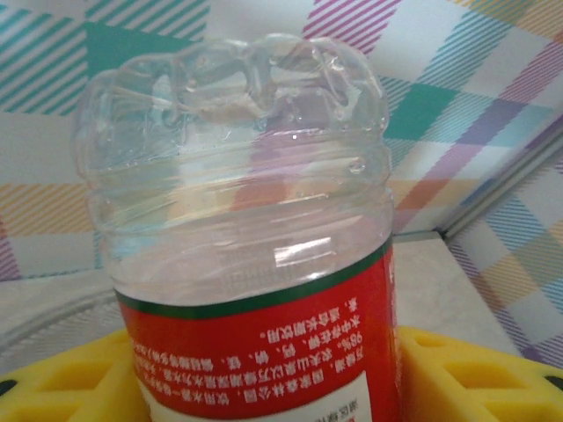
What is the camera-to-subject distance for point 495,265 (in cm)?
77.8

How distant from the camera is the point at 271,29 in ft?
0.993

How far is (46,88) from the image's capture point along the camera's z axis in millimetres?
278

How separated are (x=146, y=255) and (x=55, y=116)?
304mm

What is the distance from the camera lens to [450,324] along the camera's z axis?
2.150ft

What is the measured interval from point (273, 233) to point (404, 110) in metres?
0.445

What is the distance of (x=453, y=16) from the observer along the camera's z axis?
35.8 centimetres

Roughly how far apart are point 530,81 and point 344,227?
59.0 cm

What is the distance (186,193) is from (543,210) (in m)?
0.837

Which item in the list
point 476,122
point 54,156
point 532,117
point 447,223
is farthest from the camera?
point 447,223

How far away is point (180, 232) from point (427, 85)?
448 mm

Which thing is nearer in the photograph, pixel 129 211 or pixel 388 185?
pixel 129 211

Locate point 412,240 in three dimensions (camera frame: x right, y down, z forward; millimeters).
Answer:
(309, 64, 784)

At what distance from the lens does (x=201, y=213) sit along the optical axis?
0.068 metres

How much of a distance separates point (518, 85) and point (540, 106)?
0.355 ft

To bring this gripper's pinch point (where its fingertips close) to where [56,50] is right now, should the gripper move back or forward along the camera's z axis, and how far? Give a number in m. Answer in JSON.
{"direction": "forward", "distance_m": 0.166}

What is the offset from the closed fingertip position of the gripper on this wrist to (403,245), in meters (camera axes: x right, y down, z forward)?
(0.275, 0.038, 0.658)

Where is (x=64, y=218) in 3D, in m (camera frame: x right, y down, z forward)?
(-0.247, 0.007, 0.399)

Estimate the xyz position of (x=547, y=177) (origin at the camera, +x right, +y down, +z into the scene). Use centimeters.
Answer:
(54.2, -7.0, 68.2)

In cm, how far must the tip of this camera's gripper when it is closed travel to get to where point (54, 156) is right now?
33.3

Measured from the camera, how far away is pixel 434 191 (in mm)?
680

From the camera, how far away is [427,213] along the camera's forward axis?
75.3 centimetres

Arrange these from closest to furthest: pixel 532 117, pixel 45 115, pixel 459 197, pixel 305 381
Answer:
pixel 305 381 < pixel 45 115 < pixel 532 117 < pixel 459 197

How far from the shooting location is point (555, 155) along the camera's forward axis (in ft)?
2.166

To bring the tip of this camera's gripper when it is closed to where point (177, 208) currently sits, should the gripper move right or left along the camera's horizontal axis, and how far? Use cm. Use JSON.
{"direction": "left", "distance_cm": 2.1}

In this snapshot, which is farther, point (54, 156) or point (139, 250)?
point (54, 156)

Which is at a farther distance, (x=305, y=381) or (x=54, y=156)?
(x=54, y=156)
